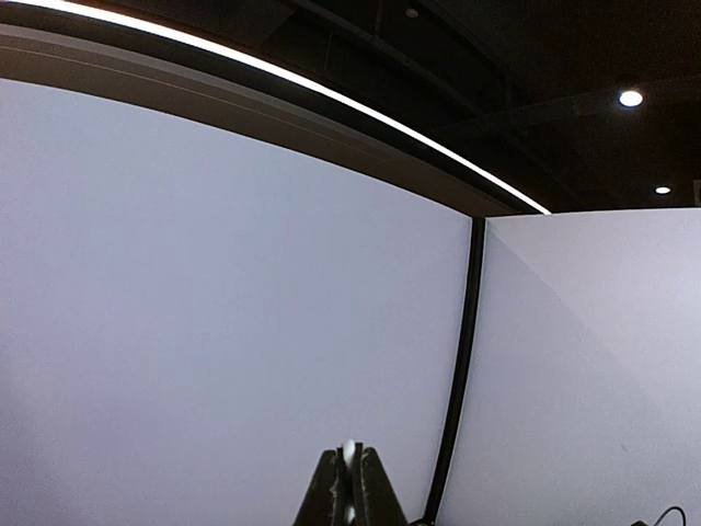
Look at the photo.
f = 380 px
> Find out if the spot at pixel column 498, row 58 is farther than 100 cm from the camera
Answer yes or no.
yes
> Figure out whether the spot at pixel column 84, row 50 or the spot at pixel column 428, row 133 is nearer the camera. Tell me briefly.
The nearer one is the spot at pixel column 84, row 50.
> The spot at pixel column 81, row 284 and the spot at pixel column 498, row 58: distance? Tell me briefly.
Around 282.8 cm.
